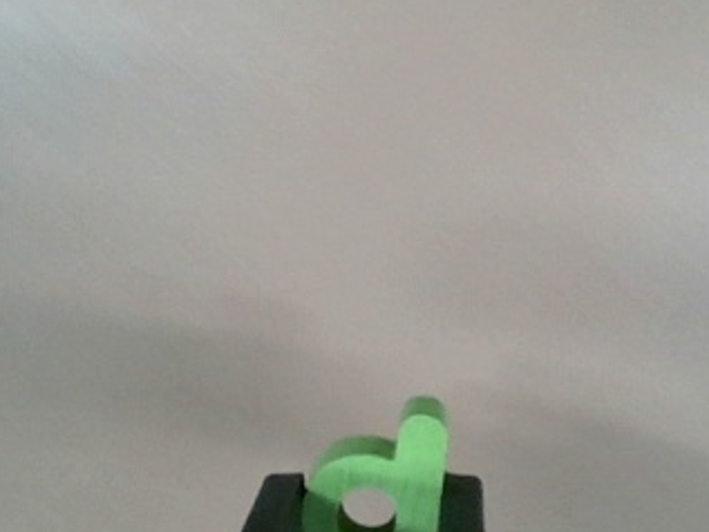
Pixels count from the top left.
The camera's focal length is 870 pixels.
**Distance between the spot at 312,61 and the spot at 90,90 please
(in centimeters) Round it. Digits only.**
6

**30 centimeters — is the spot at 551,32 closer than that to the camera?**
Yes.

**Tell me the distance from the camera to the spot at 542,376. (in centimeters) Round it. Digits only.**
24

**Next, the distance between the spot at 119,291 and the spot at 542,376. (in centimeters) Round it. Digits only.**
12

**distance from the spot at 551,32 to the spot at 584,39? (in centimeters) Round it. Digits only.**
1

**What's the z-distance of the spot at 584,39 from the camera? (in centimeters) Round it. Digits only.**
22

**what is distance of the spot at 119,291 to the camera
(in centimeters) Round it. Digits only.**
24

